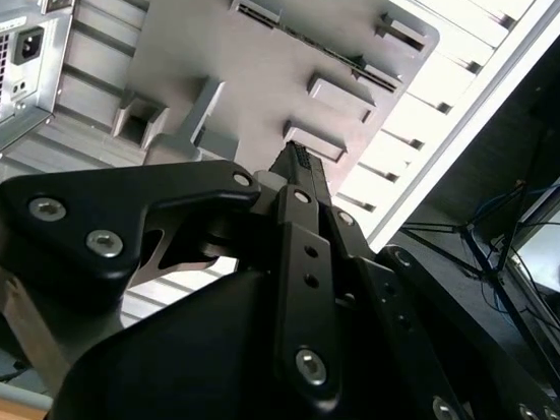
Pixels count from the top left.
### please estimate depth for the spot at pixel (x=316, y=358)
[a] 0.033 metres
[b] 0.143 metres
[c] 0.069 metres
[c]

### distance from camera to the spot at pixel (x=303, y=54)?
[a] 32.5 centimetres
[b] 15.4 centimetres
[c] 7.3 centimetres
[a]

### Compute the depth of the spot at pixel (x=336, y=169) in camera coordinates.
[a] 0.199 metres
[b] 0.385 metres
[b]

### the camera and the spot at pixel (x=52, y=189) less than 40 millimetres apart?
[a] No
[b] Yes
[a]

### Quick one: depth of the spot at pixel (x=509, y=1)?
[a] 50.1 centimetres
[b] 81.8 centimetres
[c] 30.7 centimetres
[c]

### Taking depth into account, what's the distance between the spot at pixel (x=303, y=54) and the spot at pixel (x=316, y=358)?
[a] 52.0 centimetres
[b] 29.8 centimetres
[b]

